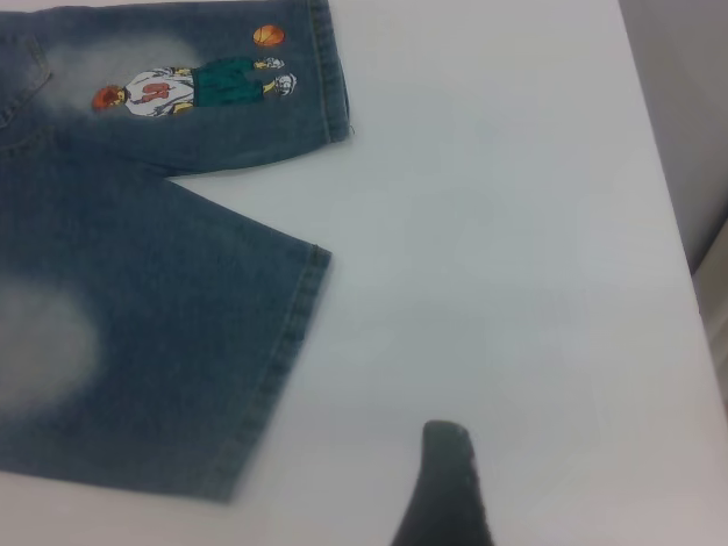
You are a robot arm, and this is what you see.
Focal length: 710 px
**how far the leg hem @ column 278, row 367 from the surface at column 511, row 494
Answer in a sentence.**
The distance is about 6.6 in.

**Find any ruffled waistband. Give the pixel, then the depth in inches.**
I can't spot any ruffled waistband.

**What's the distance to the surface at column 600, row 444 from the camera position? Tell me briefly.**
Roughly 17.1 in.

